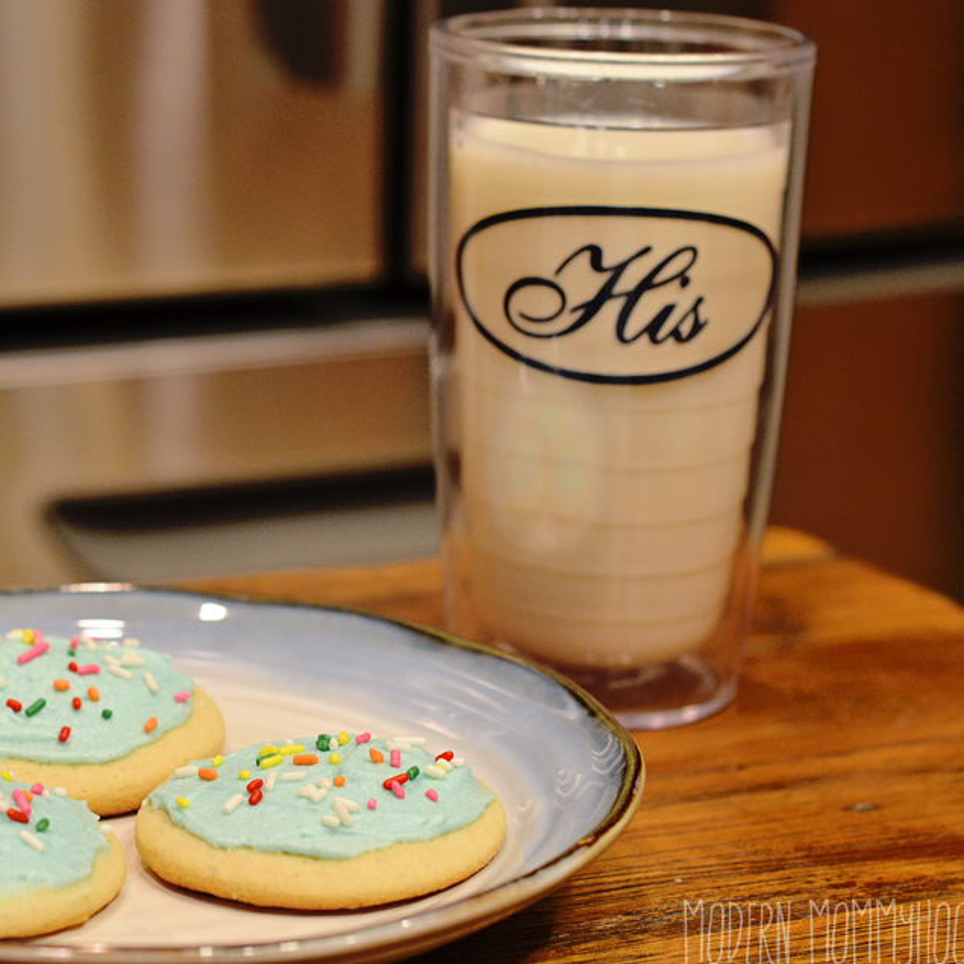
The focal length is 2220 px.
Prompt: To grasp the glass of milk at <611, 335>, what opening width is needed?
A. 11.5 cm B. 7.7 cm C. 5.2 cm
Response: B.

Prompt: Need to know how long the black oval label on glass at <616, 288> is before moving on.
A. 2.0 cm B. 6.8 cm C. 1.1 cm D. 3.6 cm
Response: B.

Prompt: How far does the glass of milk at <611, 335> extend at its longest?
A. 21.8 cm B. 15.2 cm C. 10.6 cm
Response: B.

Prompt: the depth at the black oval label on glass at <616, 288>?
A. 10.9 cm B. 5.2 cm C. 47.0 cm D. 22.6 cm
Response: C.

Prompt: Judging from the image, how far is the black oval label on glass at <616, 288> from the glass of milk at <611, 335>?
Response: 1.1 cm

